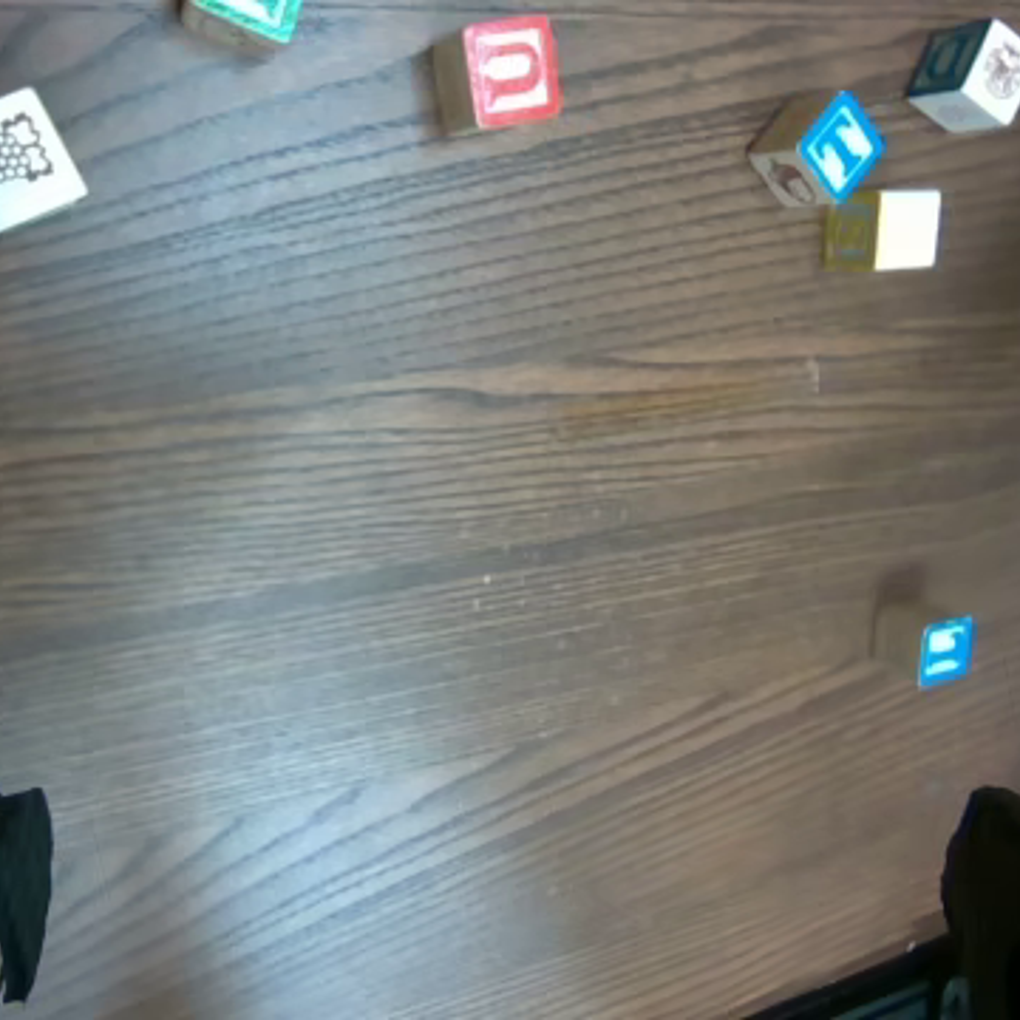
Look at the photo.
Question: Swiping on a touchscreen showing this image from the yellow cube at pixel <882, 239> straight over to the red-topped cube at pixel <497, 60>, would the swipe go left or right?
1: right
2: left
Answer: 2

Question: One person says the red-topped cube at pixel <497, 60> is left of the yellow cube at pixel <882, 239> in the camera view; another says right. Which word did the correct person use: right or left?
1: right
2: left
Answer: 2

